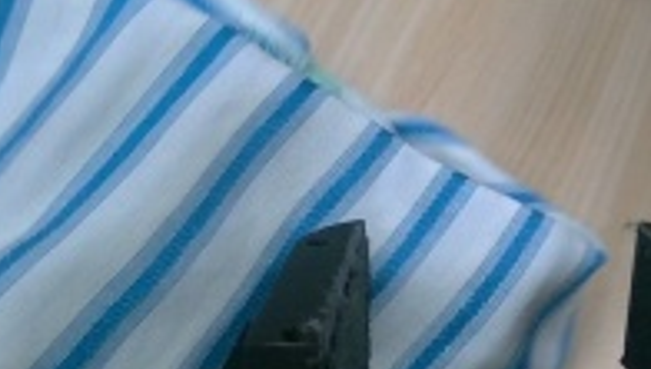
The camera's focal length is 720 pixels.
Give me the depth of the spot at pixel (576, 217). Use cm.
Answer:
14.9 centimetres
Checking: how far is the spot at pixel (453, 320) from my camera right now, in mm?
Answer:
119 millimetres
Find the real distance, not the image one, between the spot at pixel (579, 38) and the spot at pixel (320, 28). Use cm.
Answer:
6.4 centimetres
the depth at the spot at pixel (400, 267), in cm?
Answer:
12.0 centimetres
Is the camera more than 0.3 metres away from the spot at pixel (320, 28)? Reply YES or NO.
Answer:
NO
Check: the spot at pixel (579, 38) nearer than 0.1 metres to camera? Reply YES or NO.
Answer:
NO
